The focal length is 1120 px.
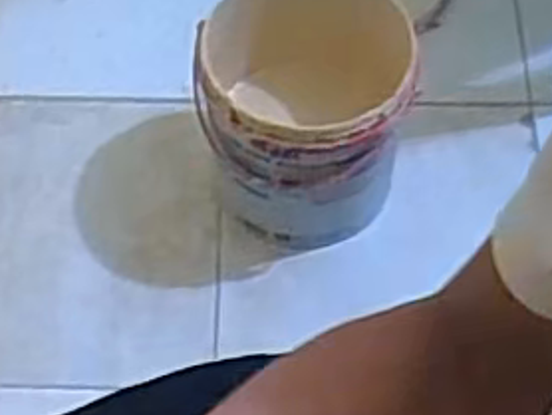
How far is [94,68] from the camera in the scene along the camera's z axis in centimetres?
109.7

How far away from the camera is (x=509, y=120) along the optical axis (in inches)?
42.48

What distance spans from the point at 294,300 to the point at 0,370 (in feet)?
0.852

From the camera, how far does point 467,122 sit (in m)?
1.082

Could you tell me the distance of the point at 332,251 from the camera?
39.64 inches

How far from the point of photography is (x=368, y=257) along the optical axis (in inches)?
39.86

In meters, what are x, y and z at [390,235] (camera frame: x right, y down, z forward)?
(0.103, 0.025, 1.017)

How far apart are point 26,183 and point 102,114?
0.101 m

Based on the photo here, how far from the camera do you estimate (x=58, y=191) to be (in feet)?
3.393

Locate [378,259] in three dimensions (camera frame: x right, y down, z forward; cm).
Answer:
(9.2, 4.6, 101.4)

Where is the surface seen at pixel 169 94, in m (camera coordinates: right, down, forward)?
(-0.104, -0.110, 1.086)

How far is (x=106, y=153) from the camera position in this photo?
1.058 metres

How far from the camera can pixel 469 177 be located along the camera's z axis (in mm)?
1036

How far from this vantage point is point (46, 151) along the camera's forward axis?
1.054 metres

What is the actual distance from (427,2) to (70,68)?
367 millimetres

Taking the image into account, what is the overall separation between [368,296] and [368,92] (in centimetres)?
20.0

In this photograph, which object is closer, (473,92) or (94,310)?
(94,310)

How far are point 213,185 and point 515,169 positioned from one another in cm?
28.0

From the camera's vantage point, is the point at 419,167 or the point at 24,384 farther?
the point at 419,167

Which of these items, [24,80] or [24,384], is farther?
[24,80]

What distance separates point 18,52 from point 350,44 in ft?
1.080
